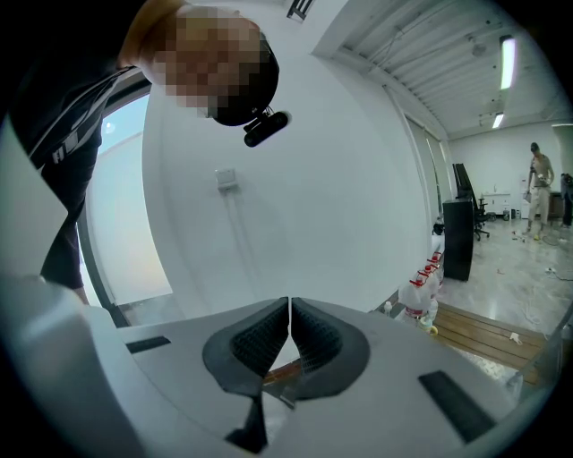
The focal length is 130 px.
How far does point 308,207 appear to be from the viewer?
0.64 metres

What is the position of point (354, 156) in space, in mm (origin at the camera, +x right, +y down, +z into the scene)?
(398, -470, 732)

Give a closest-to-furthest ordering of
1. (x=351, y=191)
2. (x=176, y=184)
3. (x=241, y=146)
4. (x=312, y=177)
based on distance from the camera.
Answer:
(x=176, y=184) → (x=241, y=146) → (x=312, y=177) → (x=351, y=191)

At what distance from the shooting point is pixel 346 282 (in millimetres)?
746

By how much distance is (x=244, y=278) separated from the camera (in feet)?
1.83

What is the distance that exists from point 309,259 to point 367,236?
43.1 cm

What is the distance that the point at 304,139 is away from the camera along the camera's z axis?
618mm

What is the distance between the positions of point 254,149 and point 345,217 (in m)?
0.58

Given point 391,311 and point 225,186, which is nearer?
point 225,186

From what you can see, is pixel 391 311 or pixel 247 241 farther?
pixel 391 311

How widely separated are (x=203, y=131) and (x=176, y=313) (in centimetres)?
83.9

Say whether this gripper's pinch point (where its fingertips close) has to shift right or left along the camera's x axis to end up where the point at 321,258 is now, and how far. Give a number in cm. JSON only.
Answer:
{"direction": "right", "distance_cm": 17.0}

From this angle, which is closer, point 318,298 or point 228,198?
point 228,198

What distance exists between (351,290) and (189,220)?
0.94 metres

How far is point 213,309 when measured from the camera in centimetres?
51.1

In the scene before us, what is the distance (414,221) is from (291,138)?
1.35 meters

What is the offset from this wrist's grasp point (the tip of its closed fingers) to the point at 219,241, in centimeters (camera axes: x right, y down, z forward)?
(-28.2, -1.3, 41.2)

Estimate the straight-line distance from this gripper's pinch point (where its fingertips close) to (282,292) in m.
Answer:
0.56

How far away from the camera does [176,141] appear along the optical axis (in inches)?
16.77

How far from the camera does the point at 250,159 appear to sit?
54.0 cm

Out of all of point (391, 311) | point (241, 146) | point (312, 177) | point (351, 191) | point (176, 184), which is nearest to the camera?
point (176, 184)

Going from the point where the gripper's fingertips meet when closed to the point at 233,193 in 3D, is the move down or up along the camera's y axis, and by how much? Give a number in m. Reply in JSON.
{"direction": "up", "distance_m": 0.211}

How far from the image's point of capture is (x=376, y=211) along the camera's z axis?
81.3 cm

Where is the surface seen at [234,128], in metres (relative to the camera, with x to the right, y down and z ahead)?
(-0.256, -0.472, 0.504)

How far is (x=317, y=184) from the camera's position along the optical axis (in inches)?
25.66

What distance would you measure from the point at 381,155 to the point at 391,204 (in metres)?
0.39

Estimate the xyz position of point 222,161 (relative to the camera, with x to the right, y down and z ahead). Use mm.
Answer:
(-287, -298, 503)
